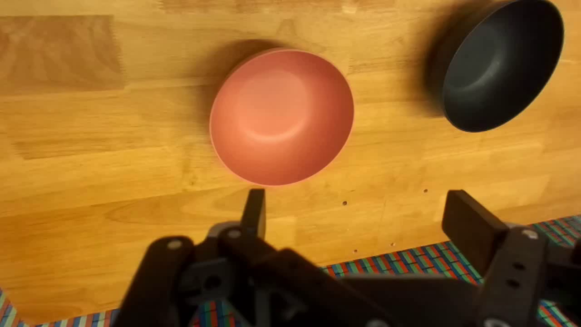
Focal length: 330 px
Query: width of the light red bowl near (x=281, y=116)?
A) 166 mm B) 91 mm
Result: A) 166 mm
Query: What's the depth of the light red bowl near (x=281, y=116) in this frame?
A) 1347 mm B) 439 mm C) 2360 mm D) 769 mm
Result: B) 439 mm
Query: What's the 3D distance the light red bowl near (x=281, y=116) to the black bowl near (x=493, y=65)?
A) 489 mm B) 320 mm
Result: B) 320 mm
